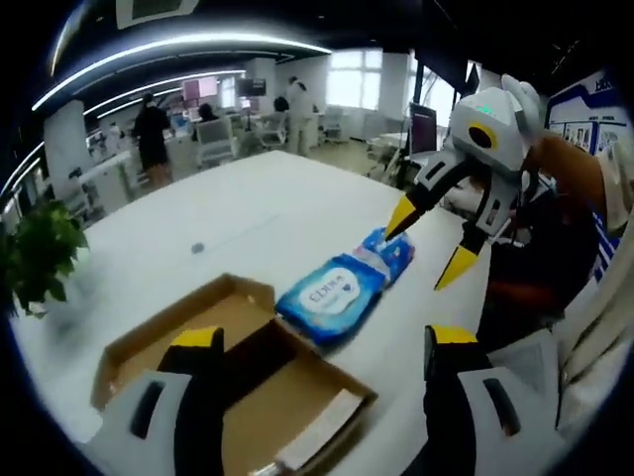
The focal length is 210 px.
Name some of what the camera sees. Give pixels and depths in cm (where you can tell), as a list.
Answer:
- open brown cardboard shoe box [149, 342]
- table [248, 197]: 66.2 cm
- green potted plant [40, 248]

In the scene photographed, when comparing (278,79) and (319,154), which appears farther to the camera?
(278,79)

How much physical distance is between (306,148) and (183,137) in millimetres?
2239

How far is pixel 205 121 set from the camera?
1.949 m

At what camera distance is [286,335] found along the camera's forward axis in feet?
0.775

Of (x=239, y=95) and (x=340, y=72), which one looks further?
(x=340, y=72)

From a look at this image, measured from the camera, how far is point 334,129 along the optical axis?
4.390 meters

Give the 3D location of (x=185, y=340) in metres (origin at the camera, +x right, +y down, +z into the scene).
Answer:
(-0.067, 0.050, 0.075)

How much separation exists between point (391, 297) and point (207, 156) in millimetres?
2662

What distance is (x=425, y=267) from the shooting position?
1.455 ft

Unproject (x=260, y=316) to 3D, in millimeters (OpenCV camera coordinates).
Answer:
(-83, 103, 246)

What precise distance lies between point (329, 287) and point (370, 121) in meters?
5.054

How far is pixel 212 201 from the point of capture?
0.637m

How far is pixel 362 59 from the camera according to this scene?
3727 millimetres

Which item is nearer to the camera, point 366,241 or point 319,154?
point 366,241

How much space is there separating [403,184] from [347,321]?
896mm

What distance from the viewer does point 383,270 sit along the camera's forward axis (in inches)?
15.15

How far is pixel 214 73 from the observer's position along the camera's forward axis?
3784mm
